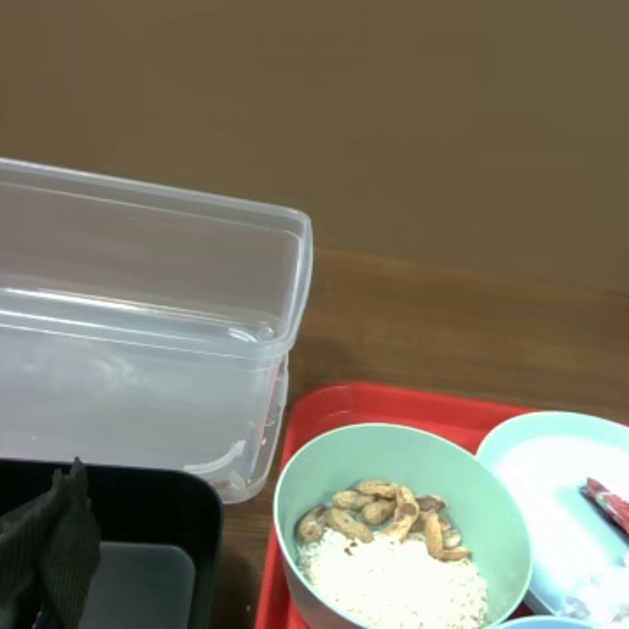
Input: If the plate near <547, 448> slid sideways at a constant speed, which way, left or right, would get it out of the photo later?
Output: left
Input: For a narrow frame that holds only half the photo, left or right, which half should go in so the part of the plate near <547, 448> is excluded?
Output: left
